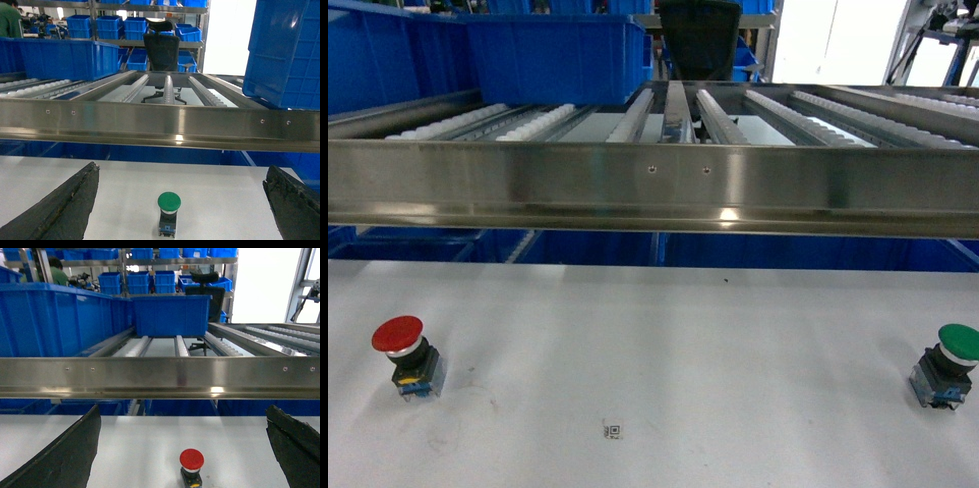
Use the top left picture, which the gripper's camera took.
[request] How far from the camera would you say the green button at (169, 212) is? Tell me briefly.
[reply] 32.3 centimeters or so.
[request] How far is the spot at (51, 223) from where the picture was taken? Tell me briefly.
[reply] It's 6.8 centimeters away.
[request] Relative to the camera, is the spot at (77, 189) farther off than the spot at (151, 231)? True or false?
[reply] false
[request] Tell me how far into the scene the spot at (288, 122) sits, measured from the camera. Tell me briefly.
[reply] Close to 43.7 centimeters.
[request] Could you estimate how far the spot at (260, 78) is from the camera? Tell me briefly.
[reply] About 47.8 centimeters from the camera.
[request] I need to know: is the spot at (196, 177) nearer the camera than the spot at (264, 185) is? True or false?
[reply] false
